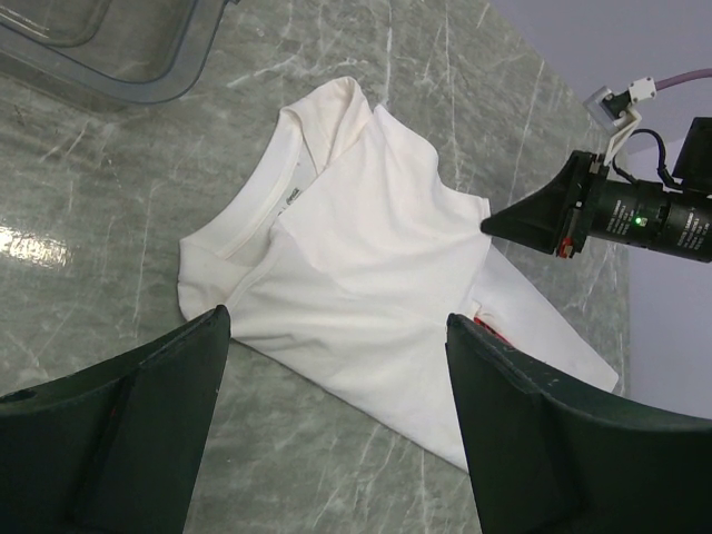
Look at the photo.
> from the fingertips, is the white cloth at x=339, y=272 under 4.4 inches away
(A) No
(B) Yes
(A)
